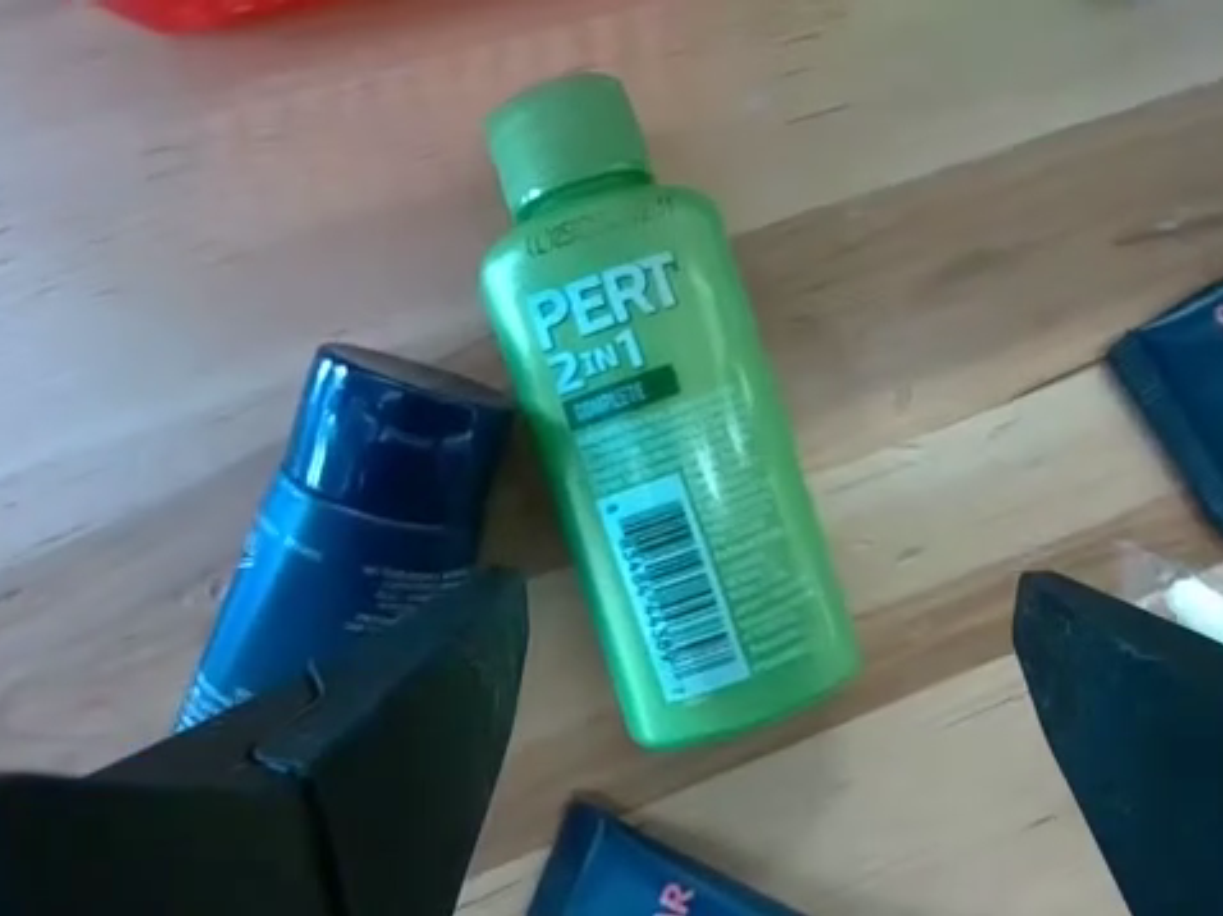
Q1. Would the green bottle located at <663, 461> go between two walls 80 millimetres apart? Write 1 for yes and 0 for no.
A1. 1

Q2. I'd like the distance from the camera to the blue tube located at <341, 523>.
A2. 107 millimetres

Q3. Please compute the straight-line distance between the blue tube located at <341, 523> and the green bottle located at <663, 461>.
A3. 43 millimetres

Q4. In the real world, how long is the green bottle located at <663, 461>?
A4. 94 millimetres

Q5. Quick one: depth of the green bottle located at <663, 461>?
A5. 114 millimetres

